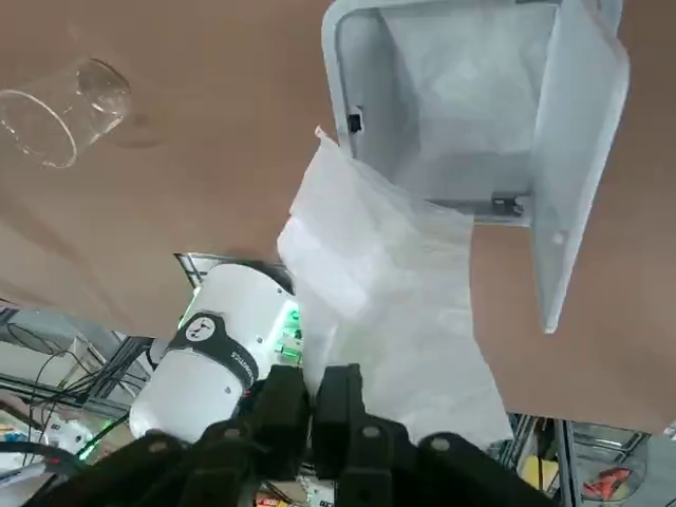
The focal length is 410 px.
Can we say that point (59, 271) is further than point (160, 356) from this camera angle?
No

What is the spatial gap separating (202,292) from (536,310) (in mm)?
441

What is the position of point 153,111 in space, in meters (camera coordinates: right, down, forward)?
(-0.208, -0.162, 0.449)

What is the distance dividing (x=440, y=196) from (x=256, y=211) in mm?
273

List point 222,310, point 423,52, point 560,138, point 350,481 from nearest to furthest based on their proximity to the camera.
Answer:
point 350,481
point 560,138
point 423,52
point 222,310

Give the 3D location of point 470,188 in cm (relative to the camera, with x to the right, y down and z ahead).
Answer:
(9.9, -5.3, 31.2)

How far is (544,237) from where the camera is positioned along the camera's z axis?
21.4cm

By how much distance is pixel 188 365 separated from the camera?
482 mm

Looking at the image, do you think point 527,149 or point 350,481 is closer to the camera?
point 350,481

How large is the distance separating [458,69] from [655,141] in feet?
0.56

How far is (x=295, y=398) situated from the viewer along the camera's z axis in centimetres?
12.1

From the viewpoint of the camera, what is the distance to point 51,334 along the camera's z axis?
3.06 meters

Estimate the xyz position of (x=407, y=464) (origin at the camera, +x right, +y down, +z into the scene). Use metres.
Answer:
(0.016, 0.049, 0.096)

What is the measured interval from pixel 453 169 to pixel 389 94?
0.266 feet

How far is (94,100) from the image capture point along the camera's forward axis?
1.411ft

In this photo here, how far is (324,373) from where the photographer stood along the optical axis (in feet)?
0.46

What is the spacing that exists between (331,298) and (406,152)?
0.743ft

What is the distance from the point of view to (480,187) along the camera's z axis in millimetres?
310

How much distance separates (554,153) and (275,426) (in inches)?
7.41

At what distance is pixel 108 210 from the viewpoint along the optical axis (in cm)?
59.5

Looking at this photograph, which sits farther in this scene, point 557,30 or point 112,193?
point 112,193

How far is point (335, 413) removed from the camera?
0.374ft

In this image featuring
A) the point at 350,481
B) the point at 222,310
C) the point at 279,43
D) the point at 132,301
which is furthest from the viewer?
the point at 132,301
